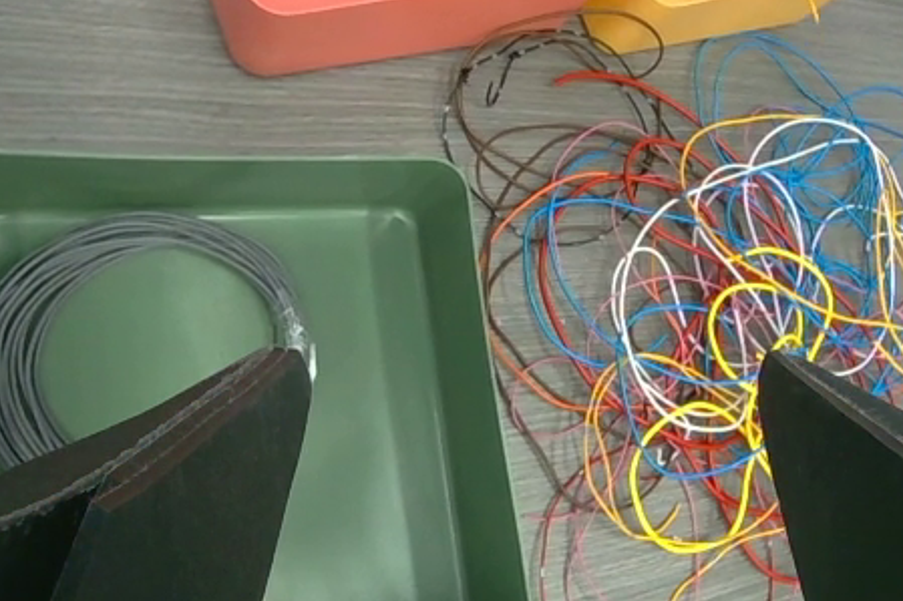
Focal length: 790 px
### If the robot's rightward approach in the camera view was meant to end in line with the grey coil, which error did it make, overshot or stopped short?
overshot

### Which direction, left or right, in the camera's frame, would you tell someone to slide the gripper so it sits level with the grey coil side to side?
left

